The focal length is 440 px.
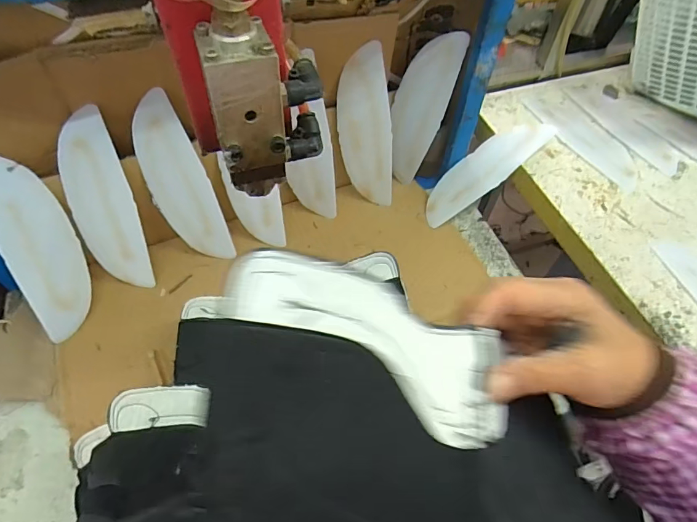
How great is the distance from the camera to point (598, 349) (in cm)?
23.6

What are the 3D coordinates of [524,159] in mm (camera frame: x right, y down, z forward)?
(256, -147, 634)

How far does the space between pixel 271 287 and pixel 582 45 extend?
0.892 metres

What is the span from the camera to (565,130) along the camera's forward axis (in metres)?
0.677

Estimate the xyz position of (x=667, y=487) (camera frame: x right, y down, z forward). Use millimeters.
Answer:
(189, 134, 259)

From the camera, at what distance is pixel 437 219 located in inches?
25.13

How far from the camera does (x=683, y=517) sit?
0.262 metres

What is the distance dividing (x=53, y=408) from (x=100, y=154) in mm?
289

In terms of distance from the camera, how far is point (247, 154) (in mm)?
240

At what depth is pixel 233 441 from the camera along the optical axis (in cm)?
17.3

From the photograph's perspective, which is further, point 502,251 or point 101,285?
point 502,251

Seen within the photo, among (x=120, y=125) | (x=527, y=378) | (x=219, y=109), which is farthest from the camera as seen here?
(x=120, y=125)

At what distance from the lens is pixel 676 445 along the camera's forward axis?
0.778ft

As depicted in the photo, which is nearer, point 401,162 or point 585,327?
point 585,327

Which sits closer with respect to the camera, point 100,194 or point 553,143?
point 100,194

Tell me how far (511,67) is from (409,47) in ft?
0.845

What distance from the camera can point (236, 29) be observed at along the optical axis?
7.68 inches

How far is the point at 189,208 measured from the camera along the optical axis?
0.575 meters

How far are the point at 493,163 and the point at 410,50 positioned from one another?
0.198 m

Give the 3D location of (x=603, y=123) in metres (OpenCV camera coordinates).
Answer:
(0.403, -0.218, 0.691)

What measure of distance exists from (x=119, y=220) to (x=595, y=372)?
52.9 centimetres

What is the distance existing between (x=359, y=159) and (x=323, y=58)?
143 millimetres

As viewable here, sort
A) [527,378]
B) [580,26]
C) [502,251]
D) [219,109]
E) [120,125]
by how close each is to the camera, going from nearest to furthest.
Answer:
[219,109] → [527,378] → [120,125] → [502,251] → [580,26]
